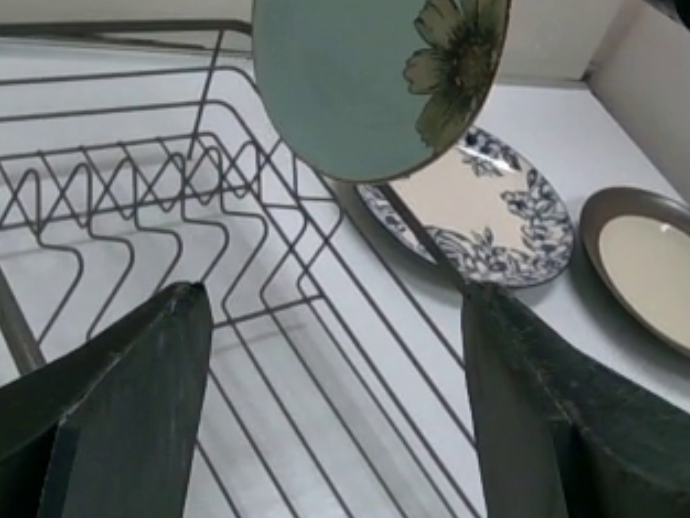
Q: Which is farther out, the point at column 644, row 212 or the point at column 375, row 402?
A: point at column 644, row 212
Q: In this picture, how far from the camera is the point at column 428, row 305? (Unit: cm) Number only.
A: 66.0
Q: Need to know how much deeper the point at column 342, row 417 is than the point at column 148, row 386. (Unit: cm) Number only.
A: 44.3
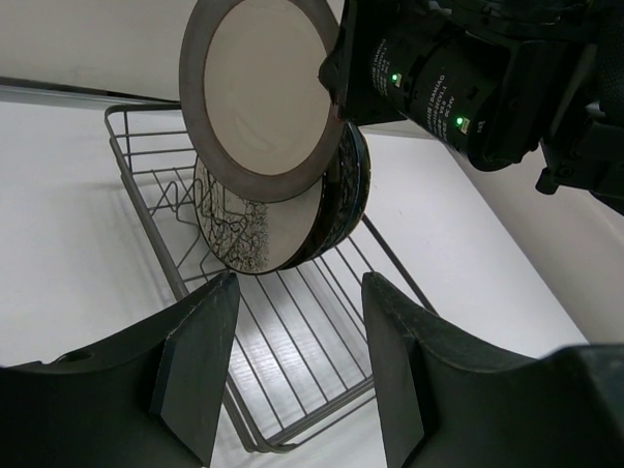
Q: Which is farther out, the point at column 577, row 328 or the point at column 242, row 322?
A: point at column 577, row 328
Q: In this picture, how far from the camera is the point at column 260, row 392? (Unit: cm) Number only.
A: 43.0
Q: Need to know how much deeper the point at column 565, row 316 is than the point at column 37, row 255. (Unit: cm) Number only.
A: 32.2
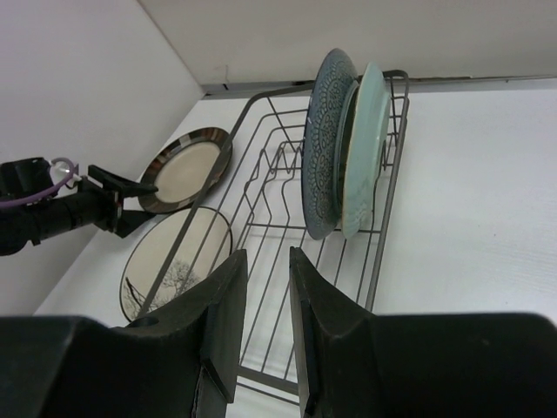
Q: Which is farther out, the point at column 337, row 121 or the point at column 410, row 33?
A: point at column 410, row 33
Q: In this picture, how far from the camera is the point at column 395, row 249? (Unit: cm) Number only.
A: 42.3
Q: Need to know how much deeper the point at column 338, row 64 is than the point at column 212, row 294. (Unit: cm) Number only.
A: 23.9
